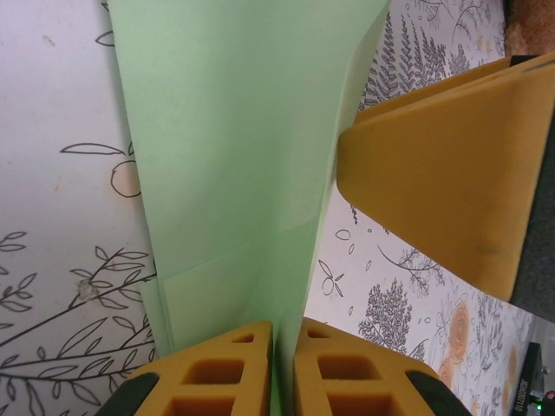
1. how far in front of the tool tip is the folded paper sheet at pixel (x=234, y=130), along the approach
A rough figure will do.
2 centimeters from the fingertips.
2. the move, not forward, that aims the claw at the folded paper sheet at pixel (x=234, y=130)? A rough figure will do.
That's 1 centimeter left and 5 centimeters up.
